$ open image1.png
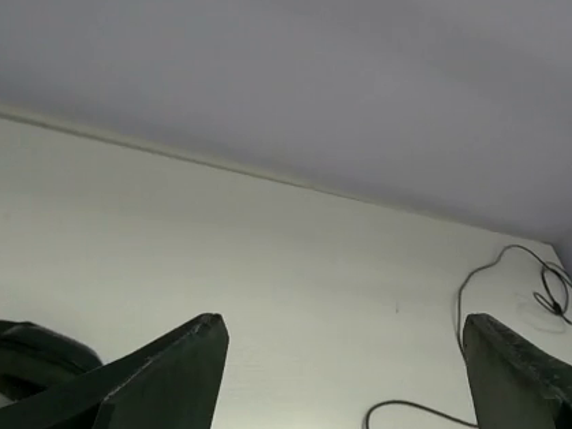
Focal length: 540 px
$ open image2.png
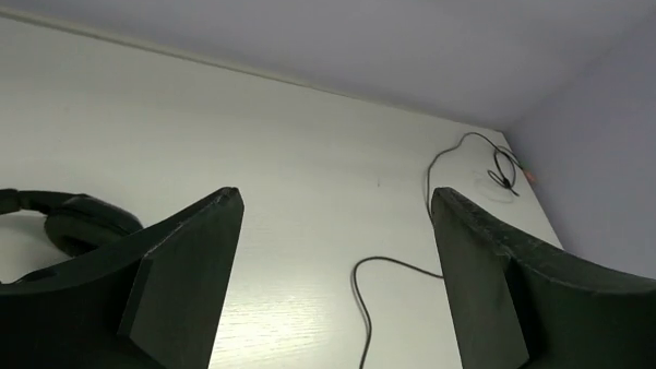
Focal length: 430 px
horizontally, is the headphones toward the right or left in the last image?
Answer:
Left
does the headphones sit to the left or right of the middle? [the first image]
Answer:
Left
